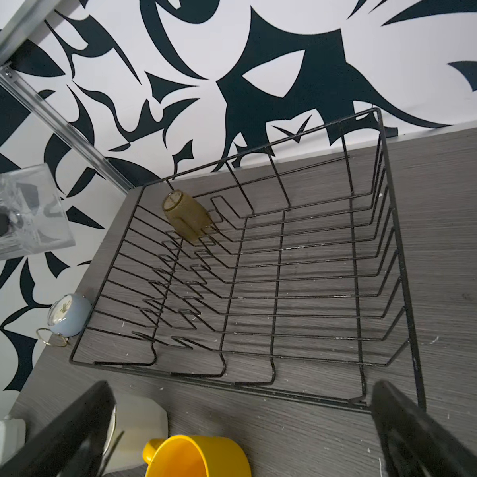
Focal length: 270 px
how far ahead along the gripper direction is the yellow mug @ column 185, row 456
Something like 10.7cm.
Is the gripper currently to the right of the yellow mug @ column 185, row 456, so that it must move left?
yes
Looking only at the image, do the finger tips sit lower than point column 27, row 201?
Yes.
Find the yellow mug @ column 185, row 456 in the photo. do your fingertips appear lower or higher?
The fingertips are higher in the photo.
